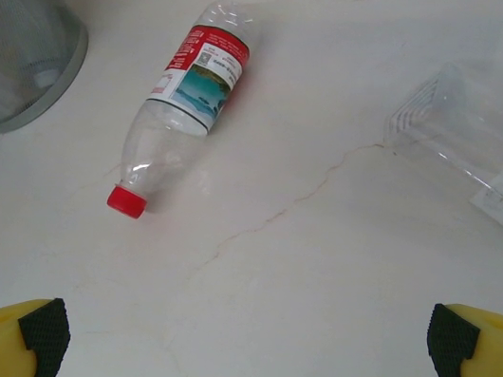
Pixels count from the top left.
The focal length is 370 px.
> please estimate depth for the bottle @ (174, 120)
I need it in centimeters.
~33.7 cm.
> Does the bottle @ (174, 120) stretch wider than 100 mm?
No.
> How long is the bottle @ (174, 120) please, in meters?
~0.231 m.
